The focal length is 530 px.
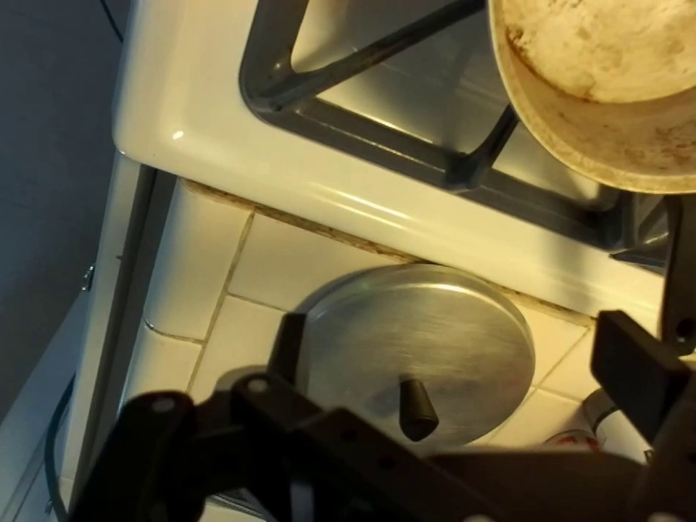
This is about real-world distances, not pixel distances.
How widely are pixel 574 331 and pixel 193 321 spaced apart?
0.785 feet

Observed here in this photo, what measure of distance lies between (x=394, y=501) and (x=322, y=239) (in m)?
0.226

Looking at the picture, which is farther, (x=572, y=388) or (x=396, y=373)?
(x=572, y=388)

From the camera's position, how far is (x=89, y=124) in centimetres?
125.2

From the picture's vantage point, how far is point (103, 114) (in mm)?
1242

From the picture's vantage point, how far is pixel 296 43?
0.244 meters

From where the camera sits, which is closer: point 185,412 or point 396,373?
point 185,412

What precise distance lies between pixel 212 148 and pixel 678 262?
0.218m

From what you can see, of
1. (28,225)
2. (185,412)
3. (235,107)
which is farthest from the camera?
(28,225)

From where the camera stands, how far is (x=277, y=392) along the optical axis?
0.367 feet

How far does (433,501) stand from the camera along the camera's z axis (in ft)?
0.239

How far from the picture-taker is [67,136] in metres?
1.264

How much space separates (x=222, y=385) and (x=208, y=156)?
0.163 metres

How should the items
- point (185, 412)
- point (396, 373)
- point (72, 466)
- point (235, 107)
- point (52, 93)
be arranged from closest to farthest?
point (185, 412) → point (235, 107) → point (396, 373) → point (72, 466) → point (52, 93)

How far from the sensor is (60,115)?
1.237 m

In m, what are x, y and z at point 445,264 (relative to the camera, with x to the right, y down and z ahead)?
(0.057, 0.002, 0.311)

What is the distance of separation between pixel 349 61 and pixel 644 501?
0.628 ft

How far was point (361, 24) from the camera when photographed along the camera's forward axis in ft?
0.797

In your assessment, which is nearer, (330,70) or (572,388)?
(330,70)

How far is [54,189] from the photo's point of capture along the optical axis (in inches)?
52.56

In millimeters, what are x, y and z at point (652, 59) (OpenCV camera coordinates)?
(130, -86, 226)

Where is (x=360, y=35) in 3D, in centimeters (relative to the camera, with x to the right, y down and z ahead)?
(0.6, -10.4, 24.6)

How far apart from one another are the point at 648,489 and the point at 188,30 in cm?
23.7
